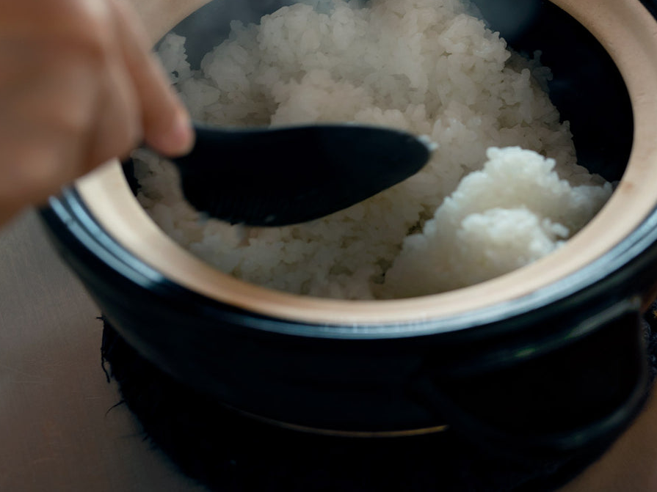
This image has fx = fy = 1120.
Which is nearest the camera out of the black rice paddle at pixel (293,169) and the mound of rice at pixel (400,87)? The black rice paddle
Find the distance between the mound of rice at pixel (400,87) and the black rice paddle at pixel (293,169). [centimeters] 10.7 centimetres
